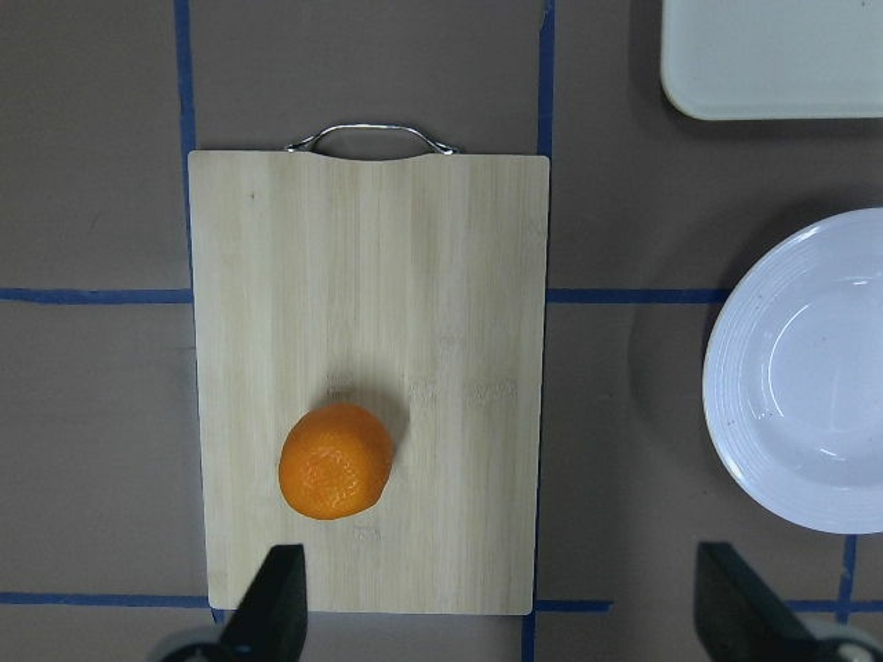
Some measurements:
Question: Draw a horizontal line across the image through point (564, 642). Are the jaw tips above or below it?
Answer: The jaw tips appear above point (564, 642) in the image.

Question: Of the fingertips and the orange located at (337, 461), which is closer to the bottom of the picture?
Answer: The fingertips are nearer the bottom of the picture than the orange located at (337, 461).

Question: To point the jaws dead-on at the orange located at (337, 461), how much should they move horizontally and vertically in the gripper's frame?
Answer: It's 3.1 inches to the left and 1.8 inches down.

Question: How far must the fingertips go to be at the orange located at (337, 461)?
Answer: The gap is 9.6 inches.

